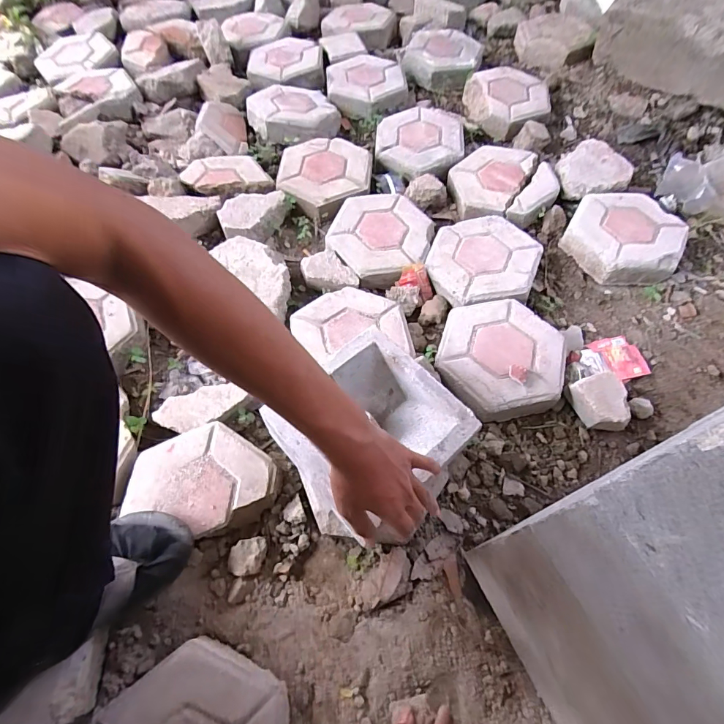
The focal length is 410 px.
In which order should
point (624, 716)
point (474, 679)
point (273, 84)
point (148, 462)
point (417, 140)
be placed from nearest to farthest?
point (624, 716), point (474, 679), point (148, 462), point (417, 140), point (273, 84)

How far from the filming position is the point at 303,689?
0.485 metres

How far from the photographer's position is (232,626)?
1.668ft

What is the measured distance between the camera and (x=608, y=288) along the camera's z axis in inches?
30.64

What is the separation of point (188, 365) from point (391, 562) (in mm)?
462

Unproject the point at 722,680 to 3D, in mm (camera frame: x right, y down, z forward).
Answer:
(161, 142, 183)

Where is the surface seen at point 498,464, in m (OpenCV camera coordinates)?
(0.208, 0.155, 0.624)

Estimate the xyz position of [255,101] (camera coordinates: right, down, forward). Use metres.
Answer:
(-0.250, -0.613, 0.964)

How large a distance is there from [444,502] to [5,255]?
56.5 centimetres

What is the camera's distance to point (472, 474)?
2.053 feet

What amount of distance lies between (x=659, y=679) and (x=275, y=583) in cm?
43.6

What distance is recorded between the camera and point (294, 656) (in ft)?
1.647

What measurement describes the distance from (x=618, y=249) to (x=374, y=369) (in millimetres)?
550

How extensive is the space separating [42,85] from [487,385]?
1276mm

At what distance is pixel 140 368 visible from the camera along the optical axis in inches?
27.72

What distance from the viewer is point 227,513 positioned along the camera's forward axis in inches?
21.49

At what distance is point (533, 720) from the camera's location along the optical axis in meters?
0.476

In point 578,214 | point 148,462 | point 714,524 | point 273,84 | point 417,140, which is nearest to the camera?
point 714,524

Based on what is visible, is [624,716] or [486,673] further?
[486,673]

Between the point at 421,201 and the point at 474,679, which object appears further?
the point at 421,201

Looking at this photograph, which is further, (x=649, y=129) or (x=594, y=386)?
(x=649, y=129)

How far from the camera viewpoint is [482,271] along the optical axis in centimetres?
76.0

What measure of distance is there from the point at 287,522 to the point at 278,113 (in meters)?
0.876
